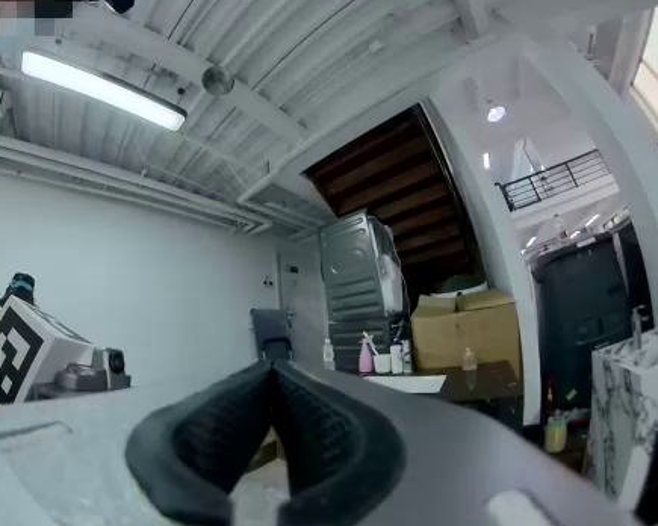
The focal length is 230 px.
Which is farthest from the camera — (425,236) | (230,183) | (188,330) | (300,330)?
(300,330)

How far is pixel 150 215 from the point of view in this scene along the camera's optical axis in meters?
2.059

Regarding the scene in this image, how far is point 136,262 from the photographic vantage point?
184.3 cm

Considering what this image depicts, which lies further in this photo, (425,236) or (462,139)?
(425,236)

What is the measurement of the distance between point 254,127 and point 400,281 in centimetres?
191.0

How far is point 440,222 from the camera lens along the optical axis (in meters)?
2.759

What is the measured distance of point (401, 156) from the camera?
217.7 cm

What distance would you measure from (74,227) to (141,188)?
810 mm

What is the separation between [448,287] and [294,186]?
74.41 inches

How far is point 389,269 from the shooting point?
6.094 feet

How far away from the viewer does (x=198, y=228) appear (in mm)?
2571

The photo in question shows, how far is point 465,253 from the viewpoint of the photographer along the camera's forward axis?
2929 mm

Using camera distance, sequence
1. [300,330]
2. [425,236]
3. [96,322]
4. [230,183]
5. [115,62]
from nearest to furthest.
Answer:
[115,62] < [96,322] < [230,183] < [425,236] < [300,330]

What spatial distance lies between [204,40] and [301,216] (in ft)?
7.953

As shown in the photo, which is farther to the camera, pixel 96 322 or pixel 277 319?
pixel 277 319

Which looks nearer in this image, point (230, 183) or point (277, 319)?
point (230, 183)

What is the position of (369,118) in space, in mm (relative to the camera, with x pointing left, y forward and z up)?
(-388, 1746, 1194)

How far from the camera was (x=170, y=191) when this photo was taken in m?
1.947

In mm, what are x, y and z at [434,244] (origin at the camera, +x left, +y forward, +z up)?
(-1421, 3046, 236)

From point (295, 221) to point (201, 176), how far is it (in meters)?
1.471

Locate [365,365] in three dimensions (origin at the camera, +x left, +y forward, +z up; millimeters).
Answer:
(-229, 1337, -603)

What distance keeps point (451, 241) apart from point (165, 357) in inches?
142.31

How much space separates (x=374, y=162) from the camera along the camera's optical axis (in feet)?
7.633
